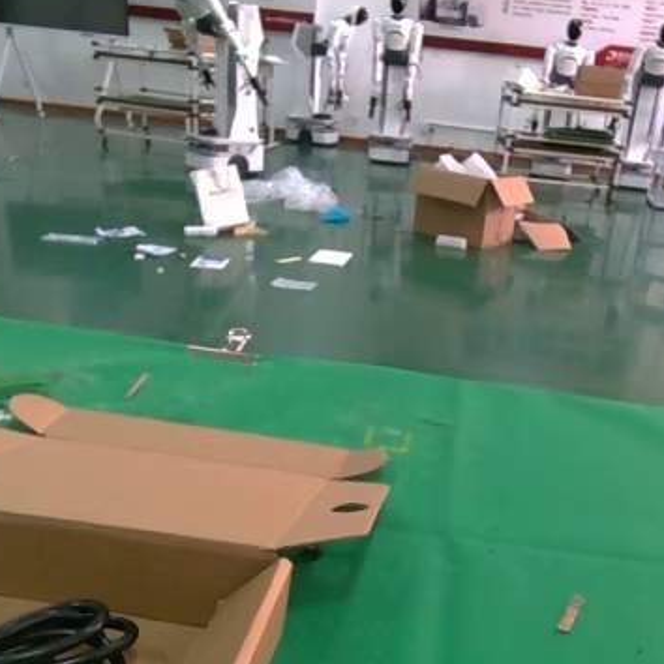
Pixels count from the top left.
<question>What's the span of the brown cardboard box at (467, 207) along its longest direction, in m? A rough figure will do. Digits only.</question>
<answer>0.6</answer>
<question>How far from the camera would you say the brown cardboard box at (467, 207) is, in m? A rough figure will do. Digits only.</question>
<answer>4.1</answer>
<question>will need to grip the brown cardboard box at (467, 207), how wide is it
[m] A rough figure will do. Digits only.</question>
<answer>0.3</answer>
